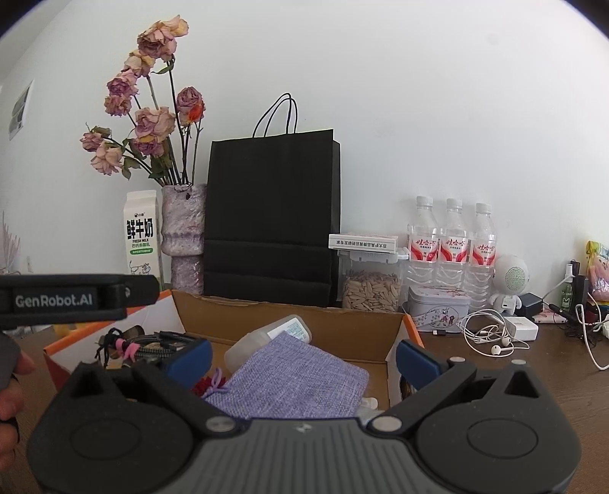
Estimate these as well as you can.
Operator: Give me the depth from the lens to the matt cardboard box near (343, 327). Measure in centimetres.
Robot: 33.6 cm
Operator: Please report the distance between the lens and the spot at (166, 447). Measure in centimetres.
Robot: 4.4 cm
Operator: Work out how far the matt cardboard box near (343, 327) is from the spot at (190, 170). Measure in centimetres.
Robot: 51.4 cm
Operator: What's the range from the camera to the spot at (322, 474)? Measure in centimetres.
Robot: 4.1 cm
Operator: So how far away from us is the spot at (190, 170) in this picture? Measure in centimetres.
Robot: 59.8 cm
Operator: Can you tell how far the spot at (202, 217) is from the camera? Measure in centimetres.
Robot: 54.0 cm
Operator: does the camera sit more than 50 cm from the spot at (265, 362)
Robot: no
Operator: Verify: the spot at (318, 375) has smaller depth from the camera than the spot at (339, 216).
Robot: yes
